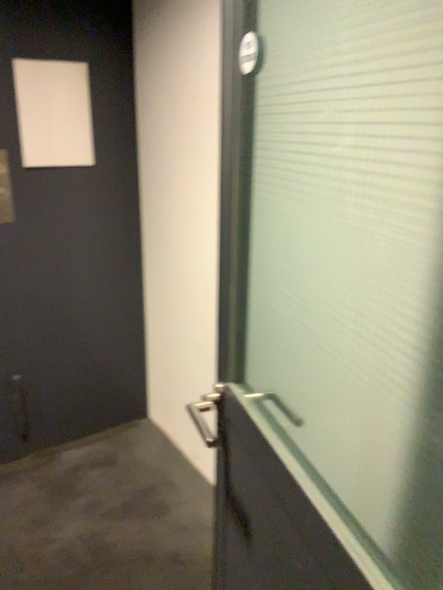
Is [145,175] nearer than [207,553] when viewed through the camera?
No

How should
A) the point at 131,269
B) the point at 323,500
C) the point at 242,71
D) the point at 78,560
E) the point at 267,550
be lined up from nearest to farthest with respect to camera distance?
the point at 323,500 < the point at 242,71 < the point at 267,550 < the point at 78,560 < the point at 131,269

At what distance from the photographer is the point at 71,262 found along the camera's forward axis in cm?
233

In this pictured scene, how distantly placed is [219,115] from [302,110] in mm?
294

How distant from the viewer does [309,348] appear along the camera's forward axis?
729 millimetres

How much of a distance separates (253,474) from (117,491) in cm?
149

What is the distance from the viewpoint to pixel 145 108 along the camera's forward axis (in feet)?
7.38

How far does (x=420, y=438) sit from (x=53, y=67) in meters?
2.08

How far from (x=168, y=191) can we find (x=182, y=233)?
0.19 metres

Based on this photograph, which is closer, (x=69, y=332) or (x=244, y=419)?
(x=244, y=419)

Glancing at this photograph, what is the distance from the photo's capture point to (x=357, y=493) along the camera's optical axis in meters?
0.68

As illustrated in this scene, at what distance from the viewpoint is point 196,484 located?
7.40 ft

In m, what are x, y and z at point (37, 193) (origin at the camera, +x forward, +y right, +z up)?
(2.17, -0.80, 0.41)

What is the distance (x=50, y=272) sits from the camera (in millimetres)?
2293

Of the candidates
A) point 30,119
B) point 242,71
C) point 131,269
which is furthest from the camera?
point 131,269

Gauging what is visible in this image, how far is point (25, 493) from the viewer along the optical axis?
7.24ft

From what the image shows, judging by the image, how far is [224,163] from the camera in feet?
3.04

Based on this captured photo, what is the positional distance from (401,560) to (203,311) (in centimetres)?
160

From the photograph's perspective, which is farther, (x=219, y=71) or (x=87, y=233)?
(x=87, y=233)

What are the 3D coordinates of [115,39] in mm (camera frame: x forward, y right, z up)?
(2129, -450, 1067)

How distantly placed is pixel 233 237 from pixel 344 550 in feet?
1.80

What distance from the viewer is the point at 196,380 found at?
2.28m

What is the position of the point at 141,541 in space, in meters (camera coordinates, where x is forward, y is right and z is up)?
(1.96, -0.31, -1.00)
